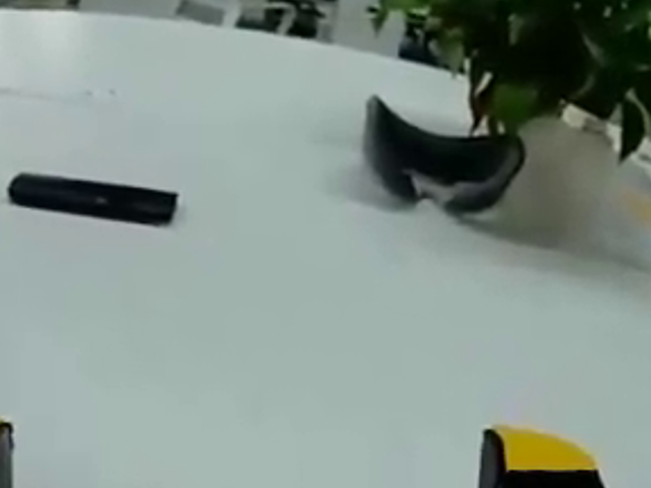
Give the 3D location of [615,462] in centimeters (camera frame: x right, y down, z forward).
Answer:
(21.0, 15.4, 26.6)

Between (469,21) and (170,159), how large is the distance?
358mm

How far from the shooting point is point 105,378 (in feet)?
0.801

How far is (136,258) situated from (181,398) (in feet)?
0.417

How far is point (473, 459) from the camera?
25.7 cm

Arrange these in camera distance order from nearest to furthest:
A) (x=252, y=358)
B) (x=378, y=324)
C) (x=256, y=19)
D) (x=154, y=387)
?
(x=154, y=387), (x=252, y=358), (x=378, y=324), (x=256, y=19)

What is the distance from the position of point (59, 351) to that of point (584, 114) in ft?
1.639

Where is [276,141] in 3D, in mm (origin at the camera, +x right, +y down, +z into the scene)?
(-56, -120, 548)

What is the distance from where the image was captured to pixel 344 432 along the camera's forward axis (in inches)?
10.13

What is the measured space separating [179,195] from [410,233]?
214 mm

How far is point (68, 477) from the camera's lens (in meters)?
0.190

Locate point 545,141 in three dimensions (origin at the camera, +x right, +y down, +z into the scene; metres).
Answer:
(0.231, -0.099, 0.449)

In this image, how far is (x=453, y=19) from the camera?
1.591 ft

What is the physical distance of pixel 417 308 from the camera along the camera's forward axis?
0.359 m

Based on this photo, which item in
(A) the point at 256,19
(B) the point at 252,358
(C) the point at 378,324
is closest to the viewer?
(B) the point at 252,358

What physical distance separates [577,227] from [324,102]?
1.324ft

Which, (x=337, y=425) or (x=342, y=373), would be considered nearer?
(x=337, y=425)

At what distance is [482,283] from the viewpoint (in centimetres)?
40.3

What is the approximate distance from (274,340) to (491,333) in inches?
6.68

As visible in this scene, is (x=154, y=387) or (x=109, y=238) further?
(x=109, y=238)

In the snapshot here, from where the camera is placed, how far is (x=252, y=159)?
0.497m

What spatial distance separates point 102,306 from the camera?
11.28 inches

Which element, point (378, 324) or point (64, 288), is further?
point (378, 324)
